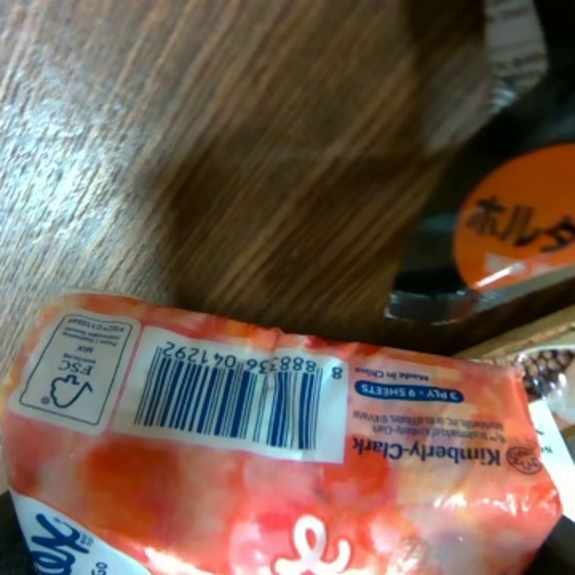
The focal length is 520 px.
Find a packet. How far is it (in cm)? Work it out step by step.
Pixel: (229, 446)
Edges: (2, 434), (535, 434)
Apparent size = 535 − 2 = 533 px
Actual size ≈ 7.0 cm
Depth = focal length × actual size ÷ apparent size = 520 × 7.0 ÷ 533 = 6.8 cm
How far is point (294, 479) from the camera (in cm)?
6.5
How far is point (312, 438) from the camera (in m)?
0.067
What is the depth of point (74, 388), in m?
0.067
